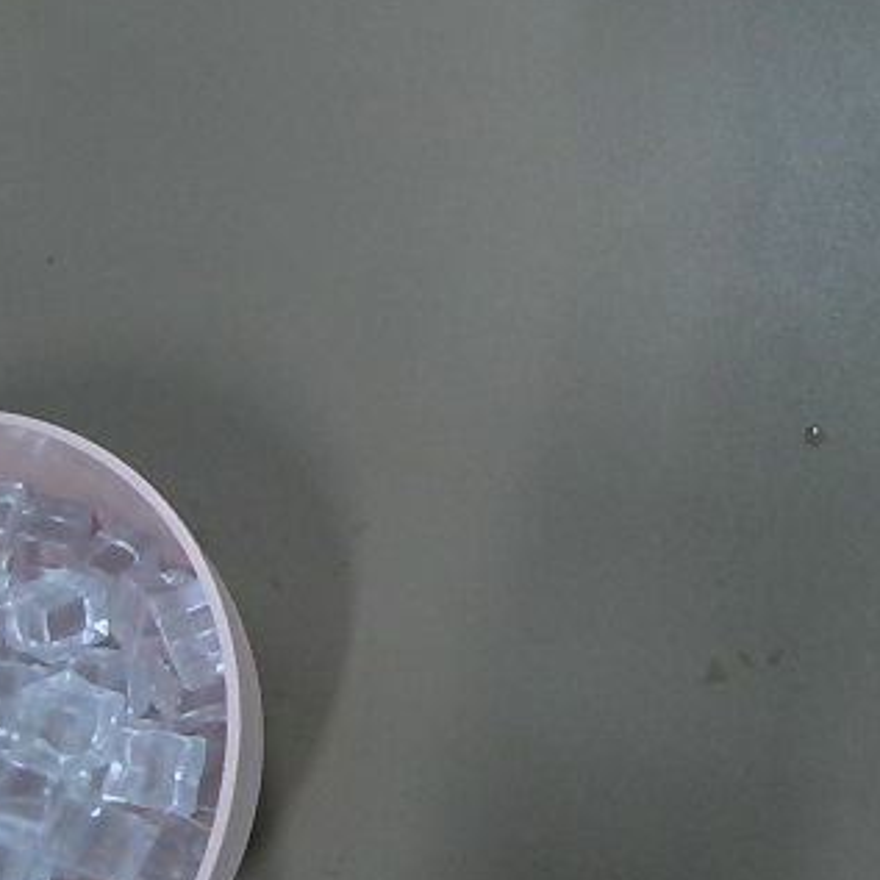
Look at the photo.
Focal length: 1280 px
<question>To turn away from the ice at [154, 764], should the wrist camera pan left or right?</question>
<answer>Right</answer>
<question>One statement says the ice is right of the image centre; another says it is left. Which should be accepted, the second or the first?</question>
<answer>The second</answer>
